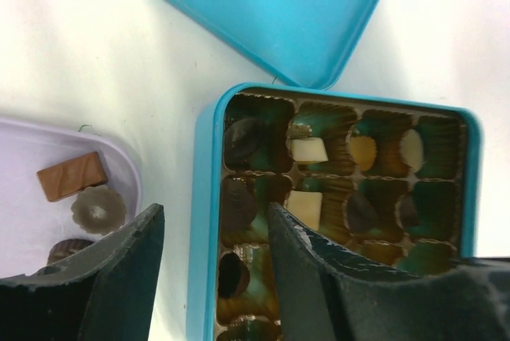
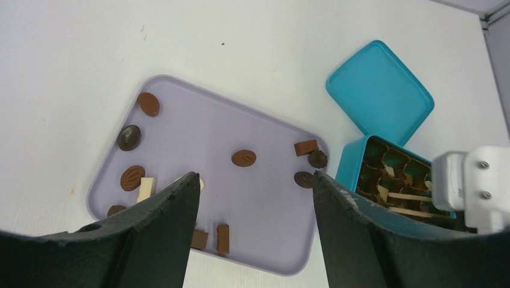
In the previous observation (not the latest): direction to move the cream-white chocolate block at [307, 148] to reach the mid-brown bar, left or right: left
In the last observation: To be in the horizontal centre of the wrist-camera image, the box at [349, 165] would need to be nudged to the left.
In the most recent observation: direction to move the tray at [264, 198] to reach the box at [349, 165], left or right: right
